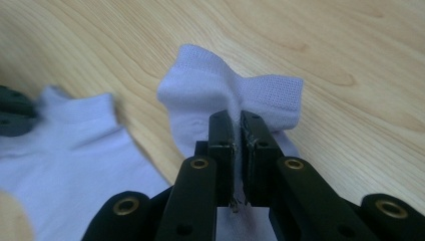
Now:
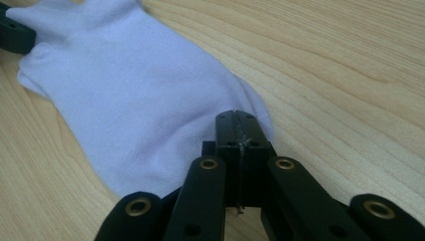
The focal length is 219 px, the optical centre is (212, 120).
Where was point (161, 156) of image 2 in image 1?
out of view
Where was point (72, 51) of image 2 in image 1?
[37, 150]
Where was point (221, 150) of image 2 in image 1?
on the gripper
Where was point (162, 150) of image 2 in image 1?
out of view
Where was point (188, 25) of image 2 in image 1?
[158, 133]
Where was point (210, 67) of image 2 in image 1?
hidden
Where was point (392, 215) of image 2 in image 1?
on the gripper
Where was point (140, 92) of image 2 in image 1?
hidden
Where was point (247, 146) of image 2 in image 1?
on the gripper
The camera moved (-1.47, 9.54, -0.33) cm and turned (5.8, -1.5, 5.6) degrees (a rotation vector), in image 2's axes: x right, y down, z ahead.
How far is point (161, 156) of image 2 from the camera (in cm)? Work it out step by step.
Same point in image 1: out of view, so can't triangulate
Depth ≈ 9.6 cm
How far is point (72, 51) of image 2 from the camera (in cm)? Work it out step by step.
Same point in image 1: (37, 150)
Lens distortion: small
With the camera's turn undone = (37, 150) rotated by (-5.8, 1.5, -5.6) degrees = (47, 189)
Parallax in y = 189 - 51 = 138 px
Pixels from centre = 189 - 120 = 69 px
Depth = (focal length · move down - pixels from centre · move ahead) / parallax = (219 · 9.54 - 69 · (-0.33)) / 138 = (2089.26 - (-22.77)) / 138 = 2112.03 / 138 = 15.3 cm
